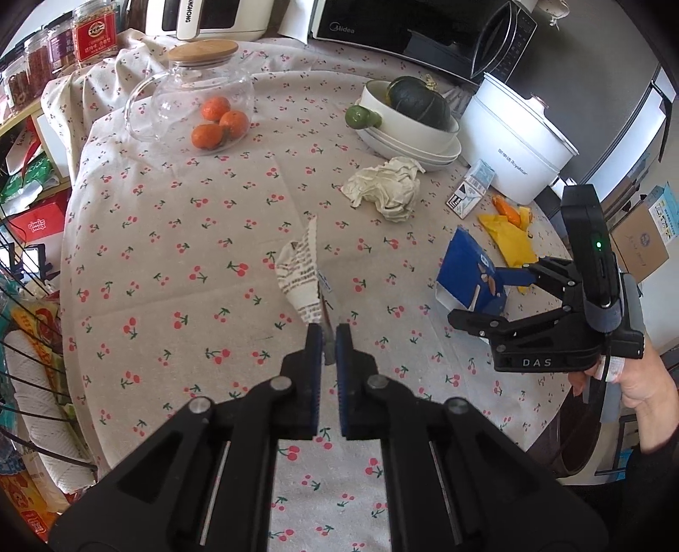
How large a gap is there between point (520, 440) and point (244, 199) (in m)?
0.389

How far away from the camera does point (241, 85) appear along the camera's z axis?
0.284 m

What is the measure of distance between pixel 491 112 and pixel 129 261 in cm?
52.4

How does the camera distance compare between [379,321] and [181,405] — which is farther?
[379,321]

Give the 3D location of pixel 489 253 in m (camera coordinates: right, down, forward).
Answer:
(0.209, -0.018, 0.291)

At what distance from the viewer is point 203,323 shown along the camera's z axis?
0.178m

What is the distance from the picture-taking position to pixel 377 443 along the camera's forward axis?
0.531 feet

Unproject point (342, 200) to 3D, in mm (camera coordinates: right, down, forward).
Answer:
(15, -72, 275)

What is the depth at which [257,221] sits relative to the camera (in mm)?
235

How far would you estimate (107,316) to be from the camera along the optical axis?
0.154 metres

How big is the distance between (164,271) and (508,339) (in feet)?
0.884

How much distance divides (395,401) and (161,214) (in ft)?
0.815

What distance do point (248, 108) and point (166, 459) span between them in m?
0.399

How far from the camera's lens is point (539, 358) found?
12.0cm

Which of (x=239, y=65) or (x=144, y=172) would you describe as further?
(x=239, y=65)

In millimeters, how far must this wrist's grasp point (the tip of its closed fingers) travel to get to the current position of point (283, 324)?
72

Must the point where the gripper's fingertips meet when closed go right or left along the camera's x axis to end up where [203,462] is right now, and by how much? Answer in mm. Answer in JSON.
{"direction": "left", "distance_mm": 34}

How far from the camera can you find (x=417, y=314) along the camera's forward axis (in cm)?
22.7

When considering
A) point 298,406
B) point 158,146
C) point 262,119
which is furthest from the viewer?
point 262,119

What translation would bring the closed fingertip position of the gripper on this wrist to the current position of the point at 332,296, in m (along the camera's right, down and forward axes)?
(0.004, -0.010, 0.085)

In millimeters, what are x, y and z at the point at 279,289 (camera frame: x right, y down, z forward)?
(-39, 18, 207)

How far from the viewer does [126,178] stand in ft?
0.725

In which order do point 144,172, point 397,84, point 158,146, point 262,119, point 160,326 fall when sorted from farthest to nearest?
point 262,119
point 397,84
point 158,146
point 144,172
point 160,326

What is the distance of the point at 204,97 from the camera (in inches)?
9.59

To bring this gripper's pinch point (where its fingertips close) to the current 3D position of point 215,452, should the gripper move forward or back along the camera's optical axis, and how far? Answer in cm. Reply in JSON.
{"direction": "back", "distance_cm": 7.1}

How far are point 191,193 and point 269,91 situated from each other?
23.9 cm

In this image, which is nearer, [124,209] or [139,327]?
[139,327]
